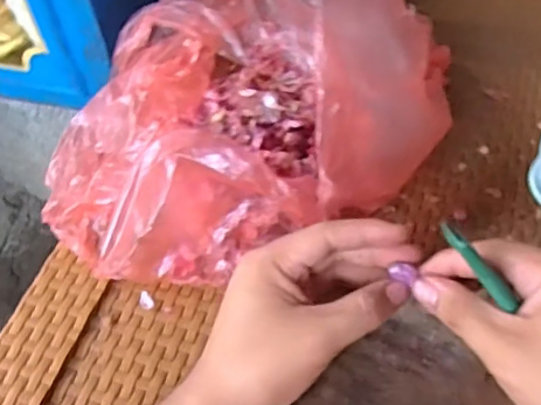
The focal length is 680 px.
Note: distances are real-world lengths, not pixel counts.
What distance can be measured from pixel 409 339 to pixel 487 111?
0.921 feet

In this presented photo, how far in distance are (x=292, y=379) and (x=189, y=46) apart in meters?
0.351

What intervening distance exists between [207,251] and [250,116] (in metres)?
0.123

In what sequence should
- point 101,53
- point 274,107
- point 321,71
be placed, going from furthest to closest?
point 101,53, point 274,107, point 321,71

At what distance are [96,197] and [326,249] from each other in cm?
23.5

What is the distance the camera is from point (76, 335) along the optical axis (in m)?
0.504

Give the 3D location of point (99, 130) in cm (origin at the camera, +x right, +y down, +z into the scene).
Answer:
(-15.4, -6.5, 61.1)

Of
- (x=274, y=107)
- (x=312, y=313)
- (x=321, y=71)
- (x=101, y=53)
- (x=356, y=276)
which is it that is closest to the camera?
(x=312, y=313)

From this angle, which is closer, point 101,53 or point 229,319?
point 229,319

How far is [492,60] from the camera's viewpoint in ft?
2.289

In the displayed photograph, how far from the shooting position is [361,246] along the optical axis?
402mm

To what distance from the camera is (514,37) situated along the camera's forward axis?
72.0cm

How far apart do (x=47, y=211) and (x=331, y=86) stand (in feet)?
0.828

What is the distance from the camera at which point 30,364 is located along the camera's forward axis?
48.8cm

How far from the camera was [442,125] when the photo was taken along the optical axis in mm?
590

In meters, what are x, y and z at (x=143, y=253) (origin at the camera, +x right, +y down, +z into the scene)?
(-0.102, 0.041, 0.543)

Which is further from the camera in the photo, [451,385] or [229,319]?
[451,385]

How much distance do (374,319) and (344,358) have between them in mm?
74

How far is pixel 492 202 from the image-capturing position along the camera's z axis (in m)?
0.574

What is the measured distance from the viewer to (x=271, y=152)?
21.33 inches

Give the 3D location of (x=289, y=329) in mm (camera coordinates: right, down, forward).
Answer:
(10, 69, 376)

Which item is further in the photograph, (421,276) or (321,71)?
(321,71)

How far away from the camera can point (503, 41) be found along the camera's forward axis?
716mm
